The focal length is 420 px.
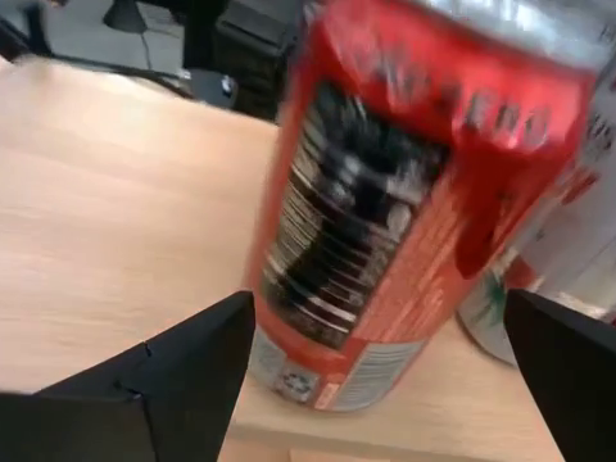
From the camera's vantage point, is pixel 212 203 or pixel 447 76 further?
pixel 212 203

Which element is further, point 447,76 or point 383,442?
point 383,442

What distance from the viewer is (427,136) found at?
0.250 feet

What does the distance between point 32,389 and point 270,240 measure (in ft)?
0.273

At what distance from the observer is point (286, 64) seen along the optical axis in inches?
16.07

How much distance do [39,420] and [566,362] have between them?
0.085 meters

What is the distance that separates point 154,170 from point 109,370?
0.533ft

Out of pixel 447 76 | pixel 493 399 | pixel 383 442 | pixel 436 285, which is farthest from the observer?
pixel 493 399

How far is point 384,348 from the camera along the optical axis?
0.372 ft

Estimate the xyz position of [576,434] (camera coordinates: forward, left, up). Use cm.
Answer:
(7.5, -5.2, -3.9)

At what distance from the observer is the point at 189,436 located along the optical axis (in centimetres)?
7.4

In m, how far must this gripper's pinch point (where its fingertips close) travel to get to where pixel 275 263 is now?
0.031

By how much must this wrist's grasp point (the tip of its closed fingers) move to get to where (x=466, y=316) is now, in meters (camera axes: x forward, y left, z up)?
(0.067, -0.048, -0.018)

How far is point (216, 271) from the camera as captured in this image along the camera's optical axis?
175 millimetres

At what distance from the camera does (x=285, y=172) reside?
0.098m

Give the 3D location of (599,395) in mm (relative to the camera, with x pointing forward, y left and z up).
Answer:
(68, -52, -29)

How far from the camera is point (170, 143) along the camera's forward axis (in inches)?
9.20

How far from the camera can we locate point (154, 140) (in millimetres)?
232

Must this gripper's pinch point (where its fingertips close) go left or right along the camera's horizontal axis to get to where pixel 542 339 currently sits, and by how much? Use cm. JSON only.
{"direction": "right", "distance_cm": 3.0}

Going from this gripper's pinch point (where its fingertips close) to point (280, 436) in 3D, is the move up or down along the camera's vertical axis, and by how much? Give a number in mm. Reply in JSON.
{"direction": "down", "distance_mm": 47}

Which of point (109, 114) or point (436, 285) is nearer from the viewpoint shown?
point (436, 285)

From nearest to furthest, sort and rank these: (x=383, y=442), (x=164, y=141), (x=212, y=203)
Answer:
(x=383, y=442) → (x=212, y=203) → (x=164, y=141)

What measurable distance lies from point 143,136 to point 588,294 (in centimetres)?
22.3

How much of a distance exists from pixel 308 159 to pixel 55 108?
7.87 inches

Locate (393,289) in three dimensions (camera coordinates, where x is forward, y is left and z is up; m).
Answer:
(0.099, -0.021, -0.014)

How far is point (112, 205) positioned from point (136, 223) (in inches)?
0.61

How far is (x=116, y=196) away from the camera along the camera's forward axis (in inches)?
7.60
